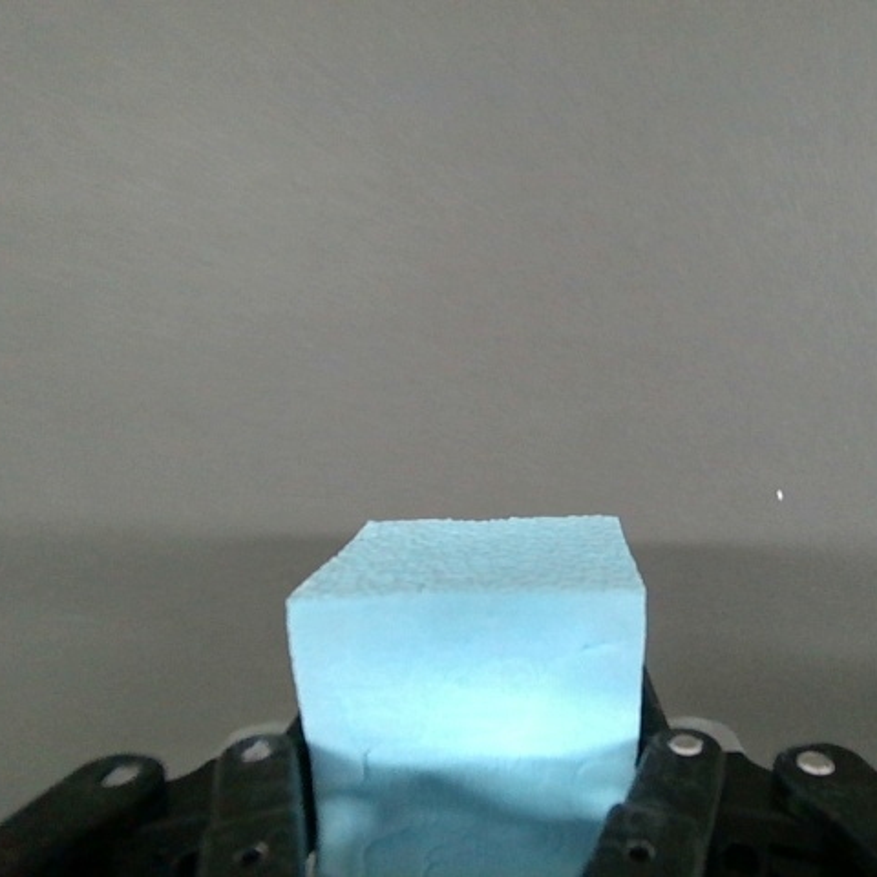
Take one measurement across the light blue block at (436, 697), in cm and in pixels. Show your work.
Actual size ≈ 5.7 cm
Endpoints: (298, 697), (640, 697)
Apparent size = 640 - 298 = 342 px
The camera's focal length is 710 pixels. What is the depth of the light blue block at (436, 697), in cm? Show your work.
Distance = focal length × actual size / apparent size = 710 × 5.7 / 342 = 11.8 cm
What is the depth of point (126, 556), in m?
0.273
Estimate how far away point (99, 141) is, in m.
0.257
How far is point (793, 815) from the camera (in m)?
0.104
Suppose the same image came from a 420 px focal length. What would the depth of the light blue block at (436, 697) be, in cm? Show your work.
Distance = focal length × actual size / apparent size = 420 × 5.7 / 342 = 7.0 cm
